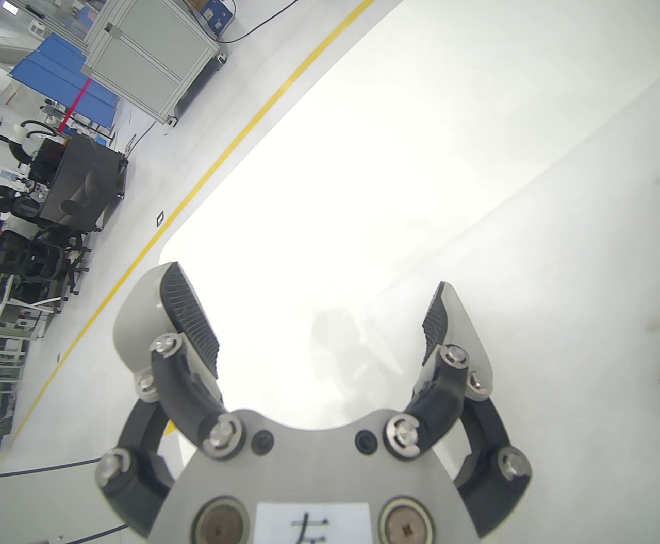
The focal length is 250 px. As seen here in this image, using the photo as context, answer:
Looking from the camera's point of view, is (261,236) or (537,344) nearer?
(537,344)

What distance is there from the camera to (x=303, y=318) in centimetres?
21.4

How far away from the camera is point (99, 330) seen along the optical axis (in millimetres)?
2316

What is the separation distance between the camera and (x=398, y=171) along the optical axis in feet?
0.65

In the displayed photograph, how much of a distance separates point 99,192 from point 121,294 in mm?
1405

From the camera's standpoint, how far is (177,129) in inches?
95.31

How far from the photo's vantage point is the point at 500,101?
166mm

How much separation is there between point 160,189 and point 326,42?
1874 millimetres

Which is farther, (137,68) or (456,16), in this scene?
(137,68)

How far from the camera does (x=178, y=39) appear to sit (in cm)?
195.0

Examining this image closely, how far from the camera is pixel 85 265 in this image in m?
3.16

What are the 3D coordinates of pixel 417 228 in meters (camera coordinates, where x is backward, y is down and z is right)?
(-0.179, -0.032, 0.070)

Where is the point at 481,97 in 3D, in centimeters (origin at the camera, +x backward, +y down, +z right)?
(-17.5, -13.1, 12.0)

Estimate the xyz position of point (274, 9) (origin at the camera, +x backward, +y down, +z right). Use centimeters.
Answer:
(-195.5, -225.8, -40.3)

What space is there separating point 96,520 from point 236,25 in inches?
158.01

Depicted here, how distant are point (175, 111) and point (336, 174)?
3.33m

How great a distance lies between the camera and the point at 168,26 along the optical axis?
1.84 m

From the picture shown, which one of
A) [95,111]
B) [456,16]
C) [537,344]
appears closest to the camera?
[537,344]

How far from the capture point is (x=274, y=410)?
0.682ft

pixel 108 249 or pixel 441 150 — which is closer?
pixel 441 150

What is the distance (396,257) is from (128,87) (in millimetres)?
3103

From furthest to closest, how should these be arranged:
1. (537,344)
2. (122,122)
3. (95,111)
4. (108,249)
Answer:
(95,111) > (122,122) > (108,249) > (537,344)

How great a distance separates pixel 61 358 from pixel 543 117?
4587 millimetres
